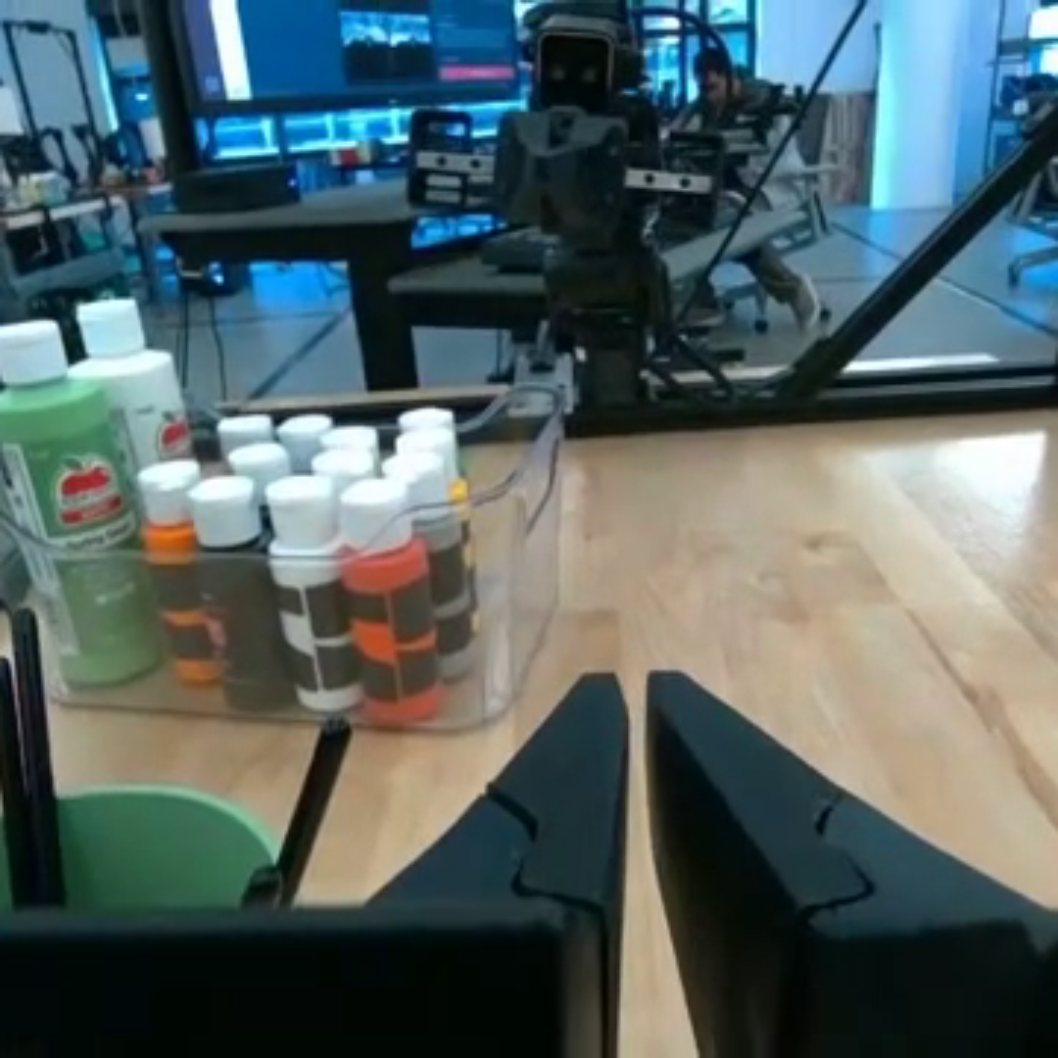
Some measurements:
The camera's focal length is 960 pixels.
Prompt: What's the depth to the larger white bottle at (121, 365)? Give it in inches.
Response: 18 inches

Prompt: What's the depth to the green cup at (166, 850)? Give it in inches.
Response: 7 inches

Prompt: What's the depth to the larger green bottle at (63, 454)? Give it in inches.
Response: 16 inches

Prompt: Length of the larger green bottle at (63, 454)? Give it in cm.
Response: 16 centimetres

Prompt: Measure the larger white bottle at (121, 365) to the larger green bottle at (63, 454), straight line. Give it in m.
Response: 0.06 metres

